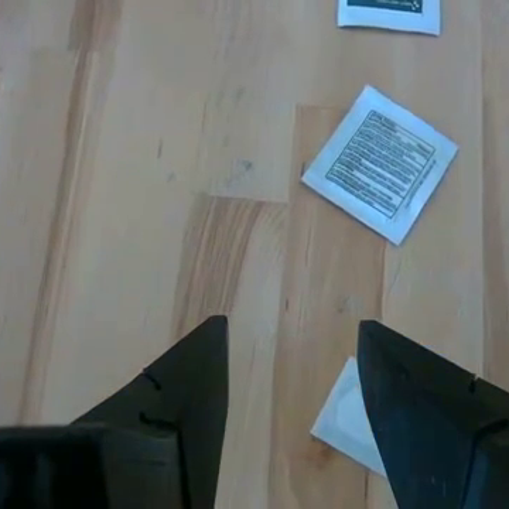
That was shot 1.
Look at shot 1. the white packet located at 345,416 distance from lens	183 mm
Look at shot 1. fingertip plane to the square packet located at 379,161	111 mm
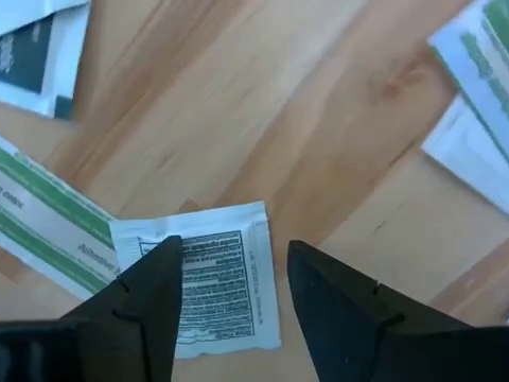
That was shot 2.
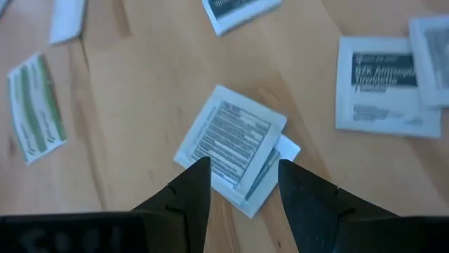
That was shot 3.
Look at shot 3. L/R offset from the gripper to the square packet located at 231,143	Left by 7 mm
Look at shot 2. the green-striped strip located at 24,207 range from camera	118 mm
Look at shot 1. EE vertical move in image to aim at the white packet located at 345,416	Down
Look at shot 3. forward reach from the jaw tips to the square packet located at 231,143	29 mm
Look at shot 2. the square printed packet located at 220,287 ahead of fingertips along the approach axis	6 mm
